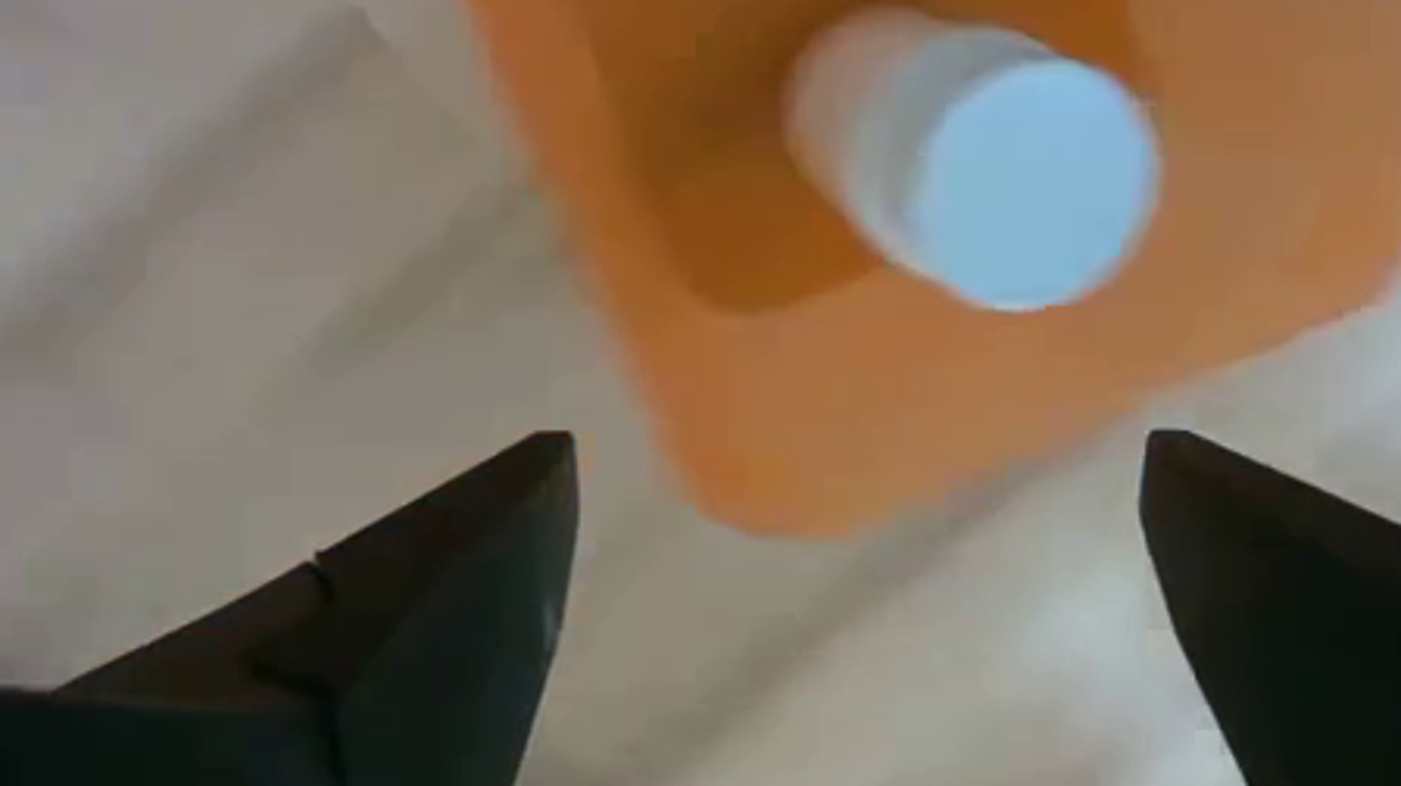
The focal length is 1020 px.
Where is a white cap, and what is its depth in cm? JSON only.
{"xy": [971, 141], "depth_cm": 13.4}
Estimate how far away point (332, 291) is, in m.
0.196
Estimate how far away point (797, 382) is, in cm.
22.3
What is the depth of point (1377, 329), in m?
0.250
